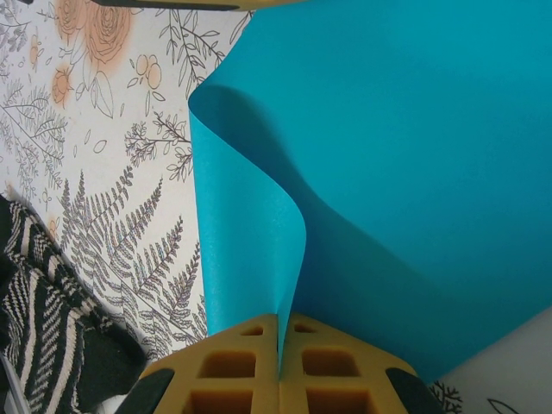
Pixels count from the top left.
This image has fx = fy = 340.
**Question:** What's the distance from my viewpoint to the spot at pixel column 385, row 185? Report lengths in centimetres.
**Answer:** 7.4 centimetres

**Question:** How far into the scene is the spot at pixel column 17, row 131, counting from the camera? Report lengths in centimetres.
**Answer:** 22.6 centimetres

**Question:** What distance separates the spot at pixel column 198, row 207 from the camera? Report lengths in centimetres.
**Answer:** 10.7 centimetres

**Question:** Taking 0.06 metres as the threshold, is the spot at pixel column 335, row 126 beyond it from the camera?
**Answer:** yep

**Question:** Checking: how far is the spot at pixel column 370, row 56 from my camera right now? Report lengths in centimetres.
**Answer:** 7.5 centimetres

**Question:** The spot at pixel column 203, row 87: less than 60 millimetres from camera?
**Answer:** nope

